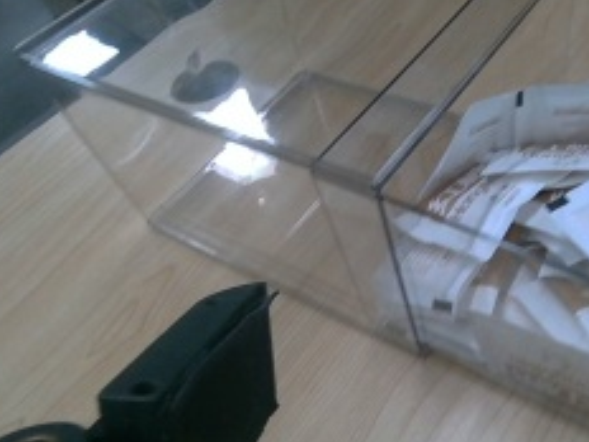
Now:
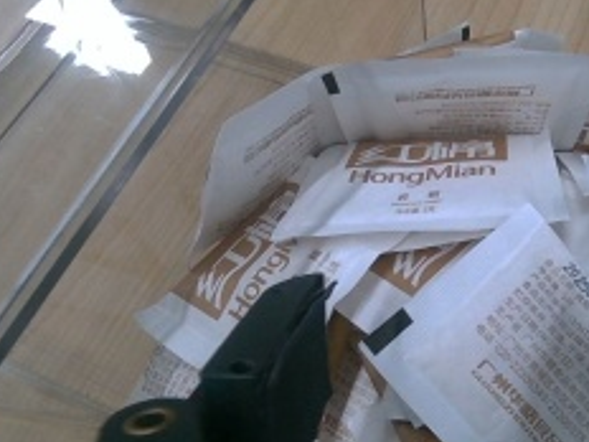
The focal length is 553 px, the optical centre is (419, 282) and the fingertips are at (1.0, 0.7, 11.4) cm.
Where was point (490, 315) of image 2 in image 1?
out of view
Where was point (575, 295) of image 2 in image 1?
out of view
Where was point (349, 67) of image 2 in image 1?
[533, 88]
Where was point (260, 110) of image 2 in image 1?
[483, 105]
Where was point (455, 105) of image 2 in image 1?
[588, 120]
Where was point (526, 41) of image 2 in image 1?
out of view
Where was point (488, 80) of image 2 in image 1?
out of view
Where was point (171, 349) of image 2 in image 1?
[412, 234]
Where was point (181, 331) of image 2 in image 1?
[418, 227]
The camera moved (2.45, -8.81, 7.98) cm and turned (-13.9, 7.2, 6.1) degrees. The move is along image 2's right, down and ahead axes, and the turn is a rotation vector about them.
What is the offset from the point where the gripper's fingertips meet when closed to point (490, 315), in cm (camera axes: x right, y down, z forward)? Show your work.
In image 1: out of view, so can't triangulate
Depth by eye ≈ 10.9 cm
Right of the camera = (x - centre x) × depth / focal length = (490 - 419) × 10.9 / 553 = 1.4 cm
Down from the camera = (y - centre y) × depth / focal length = (315 - 282) × 10.9 / 553 = 0.7 cm
Offset = (right, down, depth) - fingertips = (1.4, 0.7, 10.9) - (1.0, 0.7, 11.4) = (0.4, 0.0, -0.5) cm
Is that point where the fingertips would close? yes
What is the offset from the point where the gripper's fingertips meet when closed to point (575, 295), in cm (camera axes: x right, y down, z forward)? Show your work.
In image 1: out of view, so can't triangulate
Depth by eye ≈ 11.1 cm
Right of the camera = (x - centre x) × depth / focal length = (575 - 419) × 11.1 / 553 = 3.1 cm
Down from the camera = (y - centre y) × depth / focal length = (295 - 282) × 11.1 / 553 = 0.3 cm
Offset = (right, down, depth) - fingertips = (3.1, 0.3, 11.1) - (1.0, 0.7, 11.4) = (2.1, -0.4, -0.3) cm
Is that point where the fingertips would close? maybe
